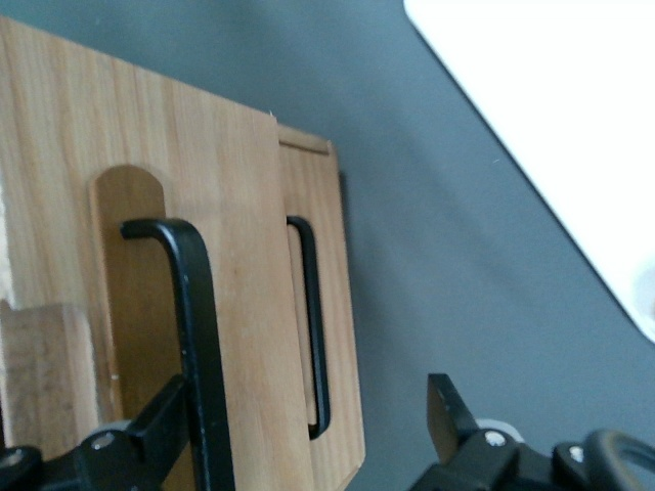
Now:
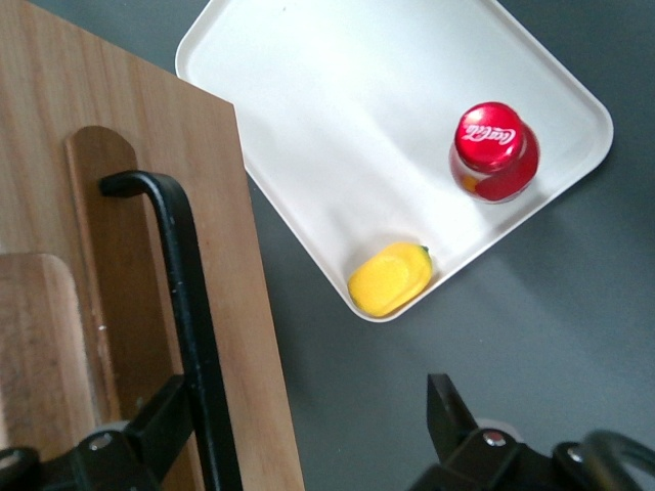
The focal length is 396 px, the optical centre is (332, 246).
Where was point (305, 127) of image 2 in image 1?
[594, 85]
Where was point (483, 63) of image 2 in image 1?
out of view
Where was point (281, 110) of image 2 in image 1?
[557, 62]
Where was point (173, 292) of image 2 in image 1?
moved
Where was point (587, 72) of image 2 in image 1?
out of view
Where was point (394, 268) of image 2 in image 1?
out of view
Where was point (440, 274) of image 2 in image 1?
out of view
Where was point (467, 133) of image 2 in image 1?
out of view
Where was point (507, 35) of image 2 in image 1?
out of view
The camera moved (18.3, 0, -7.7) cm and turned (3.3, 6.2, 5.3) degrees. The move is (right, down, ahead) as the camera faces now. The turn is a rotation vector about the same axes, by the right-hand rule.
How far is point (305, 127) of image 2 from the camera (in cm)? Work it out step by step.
Match in image 1: (594, 85)
Lens distortion: small
Without the rotation = (594, 85) rotated by (-3.3, -6.2, -5.3) degrees = (518, 100)
Parallax in x = 518 - 305 = 213 px
Pixels from centre = 518 - 332 = 186 px
Depth = (focal length * move right - pixels from centre * move ahead) / parallax = (396 * 18.3 - 186 * (-7.7)) / 213 = (7246.8 - (-1432.2)) / 213 = 8679 / 213 = 40.7 cm
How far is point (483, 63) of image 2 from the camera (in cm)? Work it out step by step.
Match in image 1: out of view, so can't triangulate
Estimated depth: about 33.6 cm
